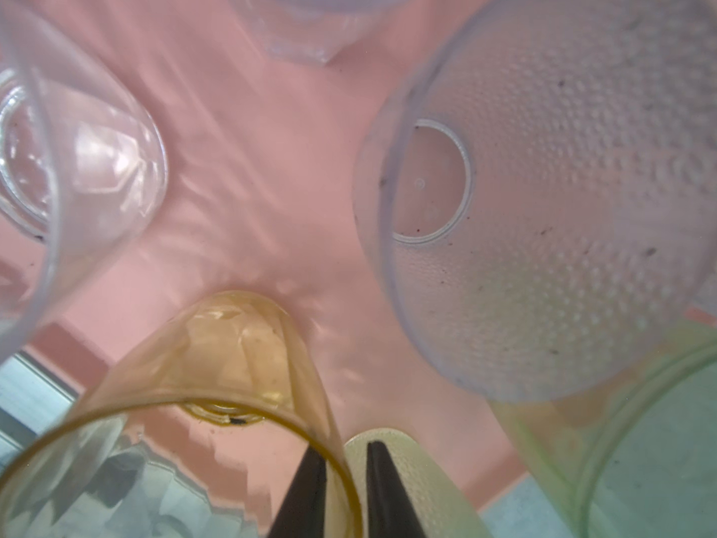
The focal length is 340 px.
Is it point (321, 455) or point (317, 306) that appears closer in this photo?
point (321, 455)

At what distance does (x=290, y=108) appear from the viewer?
0.392ft

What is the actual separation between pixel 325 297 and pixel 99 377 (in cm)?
9.1

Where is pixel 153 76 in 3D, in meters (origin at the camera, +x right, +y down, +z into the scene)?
(-0.067, -0.059, 0.108)

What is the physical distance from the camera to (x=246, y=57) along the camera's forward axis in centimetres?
11.3

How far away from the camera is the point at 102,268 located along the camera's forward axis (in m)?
0.120

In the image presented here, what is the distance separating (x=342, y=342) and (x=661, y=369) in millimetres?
103

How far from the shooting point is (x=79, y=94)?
10.5 centimetres

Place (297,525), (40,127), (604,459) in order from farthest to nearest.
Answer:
(40,127) → (604,459) → (297,525)

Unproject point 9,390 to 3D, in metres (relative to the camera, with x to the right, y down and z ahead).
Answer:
(-0.137, 0.044, 0.127)

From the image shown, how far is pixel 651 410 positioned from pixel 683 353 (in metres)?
0.016

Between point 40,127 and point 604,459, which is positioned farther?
point 40,127

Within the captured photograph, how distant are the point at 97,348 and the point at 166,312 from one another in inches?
1.14

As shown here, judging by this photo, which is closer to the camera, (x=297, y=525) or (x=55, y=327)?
(x=297, y=525)

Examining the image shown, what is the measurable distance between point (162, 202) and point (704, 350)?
6.42 inches

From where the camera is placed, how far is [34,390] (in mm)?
129

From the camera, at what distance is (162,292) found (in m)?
0.127

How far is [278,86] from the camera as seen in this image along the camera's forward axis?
0.117m

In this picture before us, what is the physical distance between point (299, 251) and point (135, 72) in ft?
0.253

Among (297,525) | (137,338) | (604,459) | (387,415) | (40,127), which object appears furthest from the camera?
(387,415)

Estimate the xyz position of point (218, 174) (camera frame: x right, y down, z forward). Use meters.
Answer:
(-0.051, -0.032, 0.120)

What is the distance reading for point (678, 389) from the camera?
83 millimetres

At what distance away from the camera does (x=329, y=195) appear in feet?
0.428
